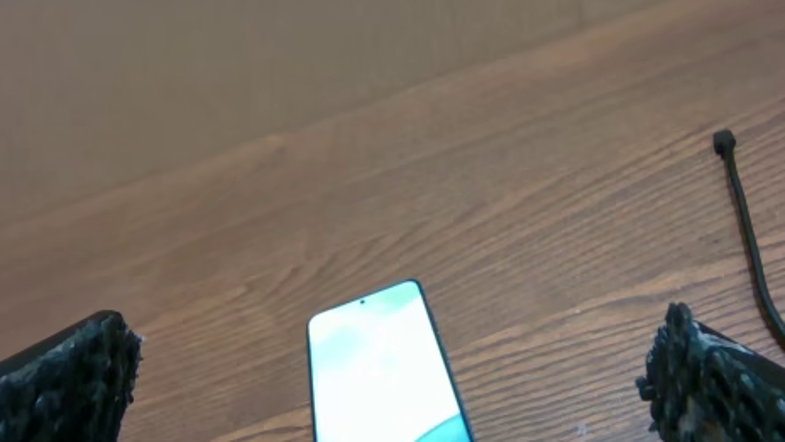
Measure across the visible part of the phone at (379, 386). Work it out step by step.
Real size ≈ 7.4 cm
Edges: (314, 409), (447, 364)
Size in the image = √((447 − 314)² + (409 − 364)²) = 140 px
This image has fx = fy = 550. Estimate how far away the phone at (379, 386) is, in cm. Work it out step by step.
Depth = focal length × real size ÷ size in the image = 550 × 7.4 ÷ 140 = 29.1 cm
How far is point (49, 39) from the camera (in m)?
0.55
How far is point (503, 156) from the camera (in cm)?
45.6
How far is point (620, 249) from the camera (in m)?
0.33
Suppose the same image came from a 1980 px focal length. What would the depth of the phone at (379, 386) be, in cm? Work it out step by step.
Depth = focal length × real size ÷ size in the image = 1980 × 7.4 ÷ 140 = 104.7 cm
